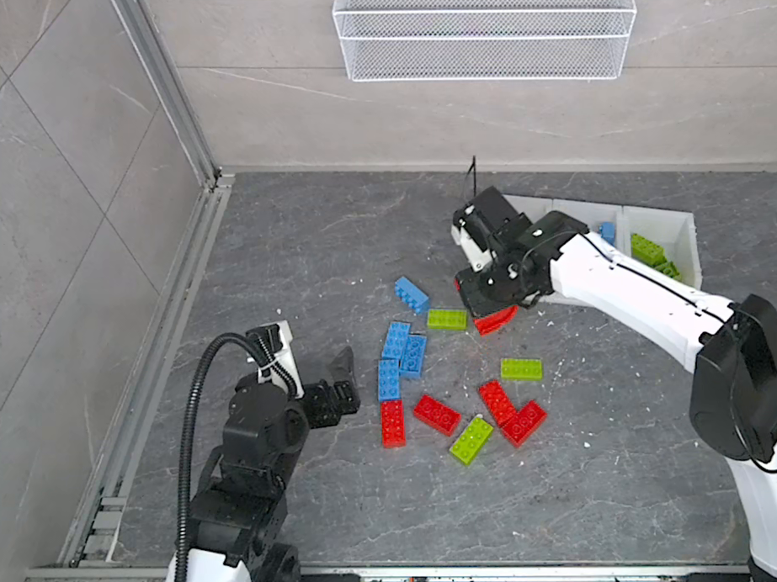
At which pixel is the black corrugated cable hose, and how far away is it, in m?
(238, 336), 0.626 m
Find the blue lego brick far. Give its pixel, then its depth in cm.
(415, 298), 101.1 cm
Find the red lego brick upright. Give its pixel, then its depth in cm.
(393, 415), 89.4 cm
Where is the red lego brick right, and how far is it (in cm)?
(524, 421), 88.7 cm
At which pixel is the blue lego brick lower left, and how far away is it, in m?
(390, 367), 0.939 m
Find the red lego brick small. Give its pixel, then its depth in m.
(440, 416), 0.891 m
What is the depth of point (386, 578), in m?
0.784
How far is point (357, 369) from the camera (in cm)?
95.0
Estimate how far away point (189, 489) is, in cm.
55.1
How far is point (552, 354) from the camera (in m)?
0.975
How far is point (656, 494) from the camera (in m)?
0.843
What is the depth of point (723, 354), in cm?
51.4
